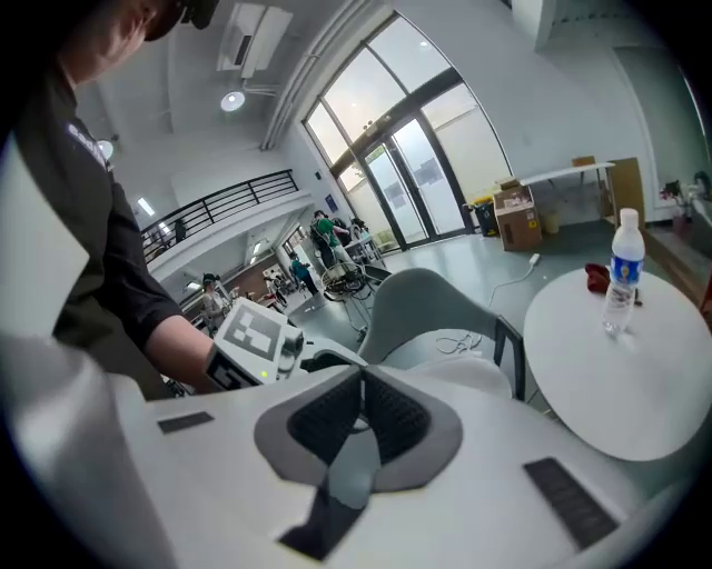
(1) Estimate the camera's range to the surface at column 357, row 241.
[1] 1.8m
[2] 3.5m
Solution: 2
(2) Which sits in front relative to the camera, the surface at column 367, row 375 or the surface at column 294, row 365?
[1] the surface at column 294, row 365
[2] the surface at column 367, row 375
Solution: 2
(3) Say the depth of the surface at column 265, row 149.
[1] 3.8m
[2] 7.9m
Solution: 1
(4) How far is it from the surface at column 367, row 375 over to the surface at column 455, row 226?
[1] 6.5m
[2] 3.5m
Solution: 2
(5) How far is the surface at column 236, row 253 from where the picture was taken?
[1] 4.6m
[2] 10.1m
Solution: 1
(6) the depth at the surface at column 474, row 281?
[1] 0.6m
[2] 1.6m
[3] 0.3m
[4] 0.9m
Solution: 2
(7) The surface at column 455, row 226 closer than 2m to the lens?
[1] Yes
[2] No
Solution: 2
